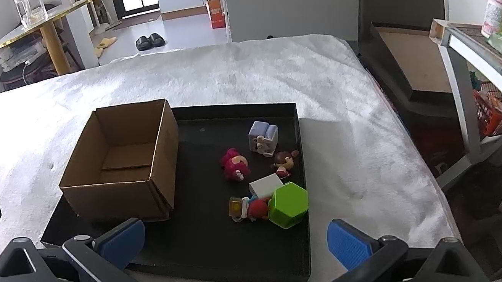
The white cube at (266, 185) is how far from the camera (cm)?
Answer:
The depth is 42.8cm.
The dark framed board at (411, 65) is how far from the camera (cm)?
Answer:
The depth is 64.4cm.
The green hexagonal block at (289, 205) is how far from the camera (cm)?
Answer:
The depth is 36.1cm.
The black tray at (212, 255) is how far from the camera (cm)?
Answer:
The depth is 37.0cm.
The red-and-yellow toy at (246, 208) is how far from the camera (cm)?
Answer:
The depth is 39.8cm.
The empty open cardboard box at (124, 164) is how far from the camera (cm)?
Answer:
The depth is 50.3cm.
